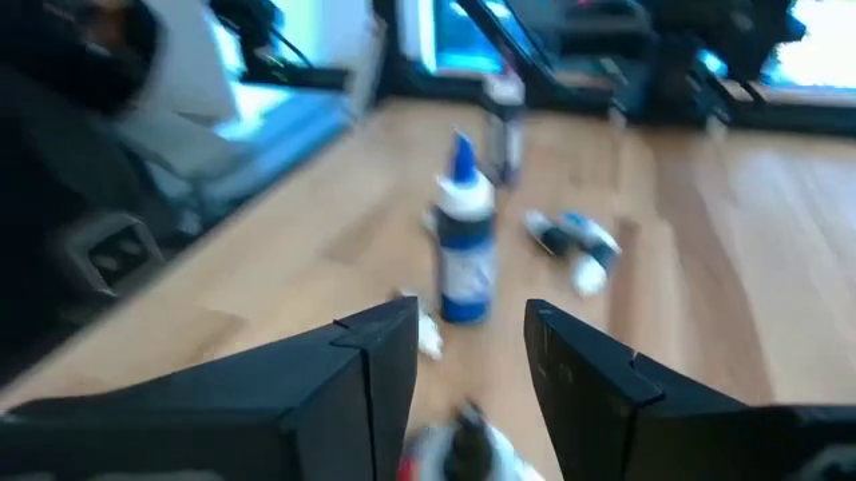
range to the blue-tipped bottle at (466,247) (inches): 9.3
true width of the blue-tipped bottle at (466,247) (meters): 0.030
